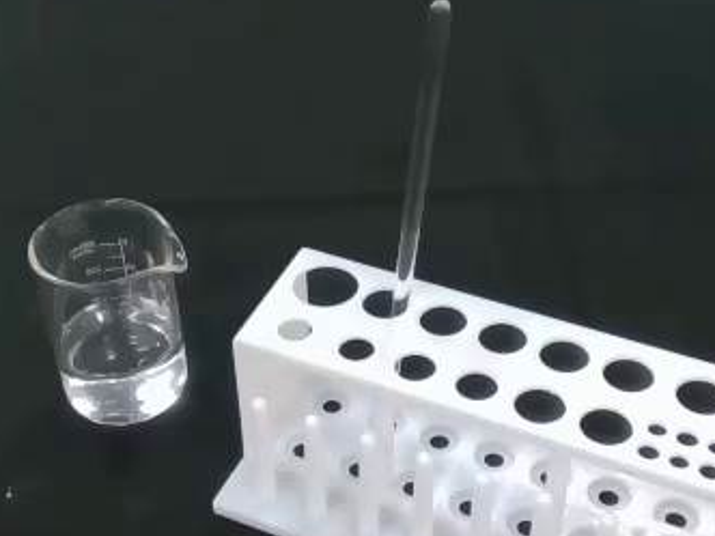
(1) Depth of point (x=670, y=515) from the viewer?
A) 46 inches B) 10 inches C) 99 inches D) 22 inches
Solution: D
(2) From where this photo was taken, how far away is the white test tube rack near (x=502, y=459)?
A) 39 inches B) 22 inches
Solution: B
(3) What distance separates the white test tube rack near (x=502, y=459) from point (x=468, y=246)?
A) 18 inches B) 9 inches
Solution: B
(4) 42 inches — is point (x=225, y=438) closer than that to the camera?
A) Yes B) No
Solution: A
(5) Depth of point (x=261, y=403) from the viewer?
A) 38 inches B) 24 inches C) 60 inches D) 15 inches
Solution: B
(6) Does point (x=530, y=18) fall at a range of less than 70 inches from the camera?
A) Yes B) No
Solution: A
(7) What's the range from the camera to point (x=203, y=205)?
A) 32 inches B) 15 inches
Solution: A
